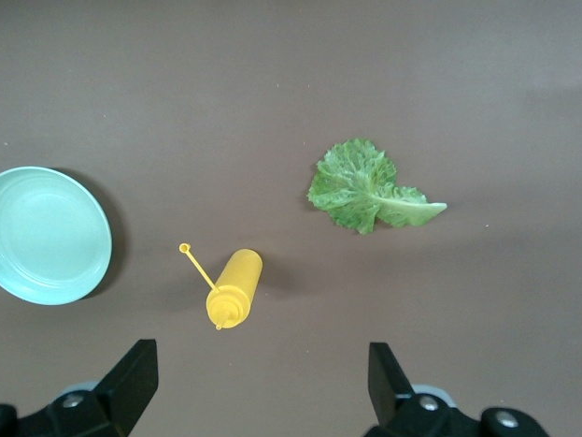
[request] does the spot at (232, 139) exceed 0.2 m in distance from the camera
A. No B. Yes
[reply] B.
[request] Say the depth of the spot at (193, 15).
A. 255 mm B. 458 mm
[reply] B.
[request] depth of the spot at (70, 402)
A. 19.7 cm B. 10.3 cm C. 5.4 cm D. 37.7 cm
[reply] B.
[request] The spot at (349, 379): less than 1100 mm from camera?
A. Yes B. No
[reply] A.
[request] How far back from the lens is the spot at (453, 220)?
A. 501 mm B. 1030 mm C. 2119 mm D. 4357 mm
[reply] A.
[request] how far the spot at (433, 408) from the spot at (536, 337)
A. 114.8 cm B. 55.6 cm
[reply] B.
